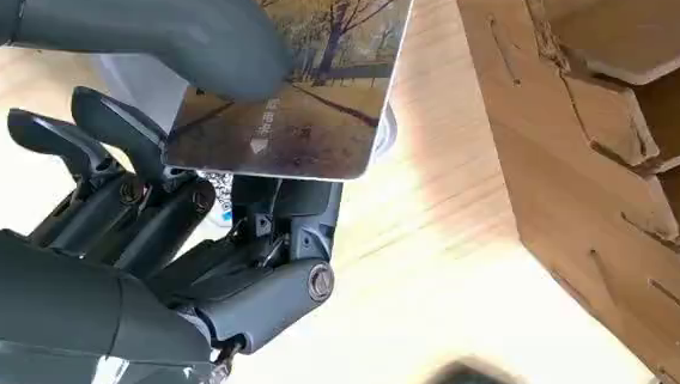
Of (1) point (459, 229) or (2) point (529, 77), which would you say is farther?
(1) point (459, 229)

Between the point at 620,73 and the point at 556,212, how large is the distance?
8.7 centimetres

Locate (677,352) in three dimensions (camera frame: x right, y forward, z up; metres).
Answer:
(0.118, 0.198, -0.056)

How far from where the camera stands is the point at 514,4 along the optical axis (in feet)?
0.59

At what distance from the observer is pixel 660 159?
0.16 metres

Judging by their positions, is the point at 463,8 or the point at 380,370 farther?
the point at 380,370

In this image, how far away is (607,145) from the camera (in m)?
0.17

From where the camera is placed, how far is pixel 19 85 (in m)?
0.19

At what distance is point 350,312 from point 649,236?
0.15m

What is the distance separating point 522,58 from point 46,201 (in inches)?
8.07

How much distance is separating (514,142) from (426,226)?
0.206ft

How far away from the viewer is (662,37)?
16.8cm

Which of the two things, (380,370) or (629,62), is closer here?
(629,62)

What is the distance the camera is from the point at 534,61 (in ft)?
0.61

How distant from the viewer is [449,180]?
0.26 m

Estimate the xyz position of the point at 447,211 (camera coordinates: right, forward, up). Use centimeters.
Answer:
(5.4, 27.3, -0.9)

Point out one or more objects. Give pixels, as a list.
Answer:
- hotel card (319, 38)

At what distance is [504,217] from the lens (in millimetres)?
286
